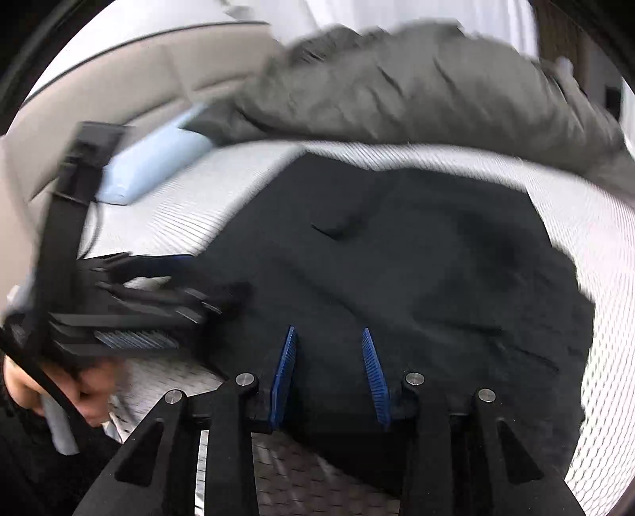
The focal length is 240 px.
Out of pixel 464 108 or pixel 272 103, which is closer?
pixel 464 108

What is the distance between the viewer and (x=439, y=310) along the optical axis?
5.27 inches

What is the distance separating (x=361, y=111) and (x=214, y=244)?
42.1cm

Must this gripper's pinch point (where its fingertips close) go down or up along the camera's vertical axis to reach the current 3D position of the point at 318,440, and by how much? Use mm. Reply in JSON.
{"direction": "down", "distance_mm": 48}

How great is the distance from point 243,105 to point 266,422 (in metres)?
0.790

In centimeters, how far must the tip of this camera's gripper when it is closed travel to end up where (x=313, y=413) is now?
4.2

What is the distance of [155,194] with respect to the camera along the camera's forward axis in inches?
19.08

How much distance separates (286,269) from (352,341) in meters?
0.073

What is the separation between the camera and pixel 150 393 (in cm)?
13.3

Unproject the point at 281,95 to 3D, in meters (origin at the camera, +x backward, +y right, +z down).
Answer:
(-0.534, -0.120, -0.476)

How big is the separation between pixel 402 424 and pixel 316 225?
0.162 meters

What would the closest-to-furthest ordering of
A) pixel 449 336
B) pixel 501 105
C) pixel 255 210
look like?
1. pixel 449 336
2. pixel 255 210
3. pixel 501 105

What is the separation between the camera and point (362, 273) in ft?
0.529

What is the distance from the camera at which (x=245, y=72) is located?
115.0 centimetres

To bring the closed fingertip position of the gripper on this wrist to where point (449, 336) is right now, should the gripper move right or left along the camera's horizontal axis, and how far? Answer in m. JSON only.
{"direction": "right", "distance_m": 0.070}

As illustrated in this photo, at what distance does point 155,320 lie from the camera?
0.265 feet

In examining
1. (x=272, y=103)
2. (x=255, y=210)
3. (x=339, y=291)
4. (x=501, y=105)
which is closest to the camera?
(x=339, y=291)

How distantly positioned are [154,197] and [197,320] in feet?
1.829

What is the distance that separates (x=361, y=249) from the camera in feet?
0.576

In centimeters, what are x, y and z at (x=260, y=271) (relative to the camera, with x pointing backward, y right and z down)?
(-17.6, -4.8, 0.1)

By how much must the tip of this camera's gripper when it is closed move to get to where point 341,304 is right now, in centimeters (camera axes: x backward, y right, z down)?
(-2.1, 0.9, -1.5)

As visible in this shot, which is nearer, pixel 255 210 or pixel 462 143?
pixel 255 210

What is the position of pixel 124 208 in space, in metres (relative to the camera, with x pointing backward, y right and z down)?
(-0.454, -0.517, -0.158)

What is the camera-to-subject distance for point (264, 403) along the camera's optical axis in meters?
0.068

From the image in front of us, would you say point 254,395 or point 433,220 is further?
point 433,220

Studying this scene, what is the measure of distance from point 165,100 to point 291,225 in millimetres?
1316

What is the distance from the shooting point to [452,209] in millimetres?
180
